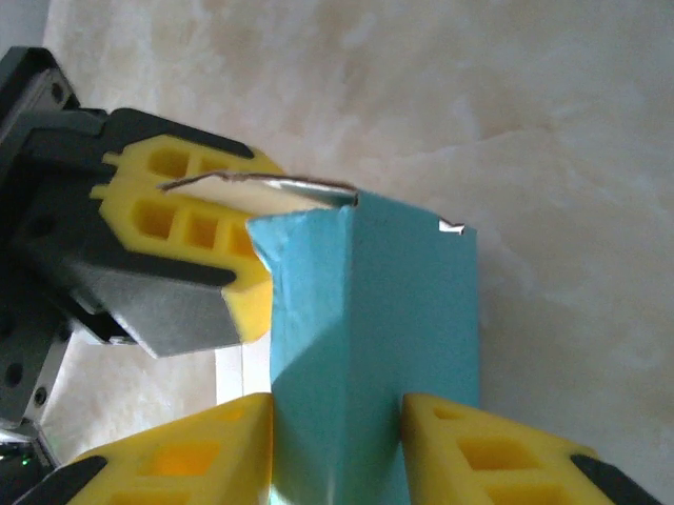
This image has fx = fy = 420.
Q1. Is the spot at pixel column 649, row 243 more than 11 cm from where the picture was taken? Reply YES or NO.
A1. YES

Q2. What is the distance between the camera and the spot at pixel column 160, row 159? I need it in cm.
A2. About 11.5 cm.

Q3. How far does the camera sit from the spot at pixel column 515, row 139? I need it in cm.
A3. 19.1 cm, roughly.

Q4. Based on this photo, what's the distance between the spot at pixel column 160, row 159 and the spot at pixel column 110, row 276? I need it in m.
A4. Just about 0.039 m.

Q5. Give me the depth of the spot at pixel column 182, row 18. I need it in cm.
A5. Roughly 35.0 cm from the viewpoint.

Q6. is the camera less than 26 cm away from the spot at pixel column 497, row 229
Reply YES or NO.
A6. YES

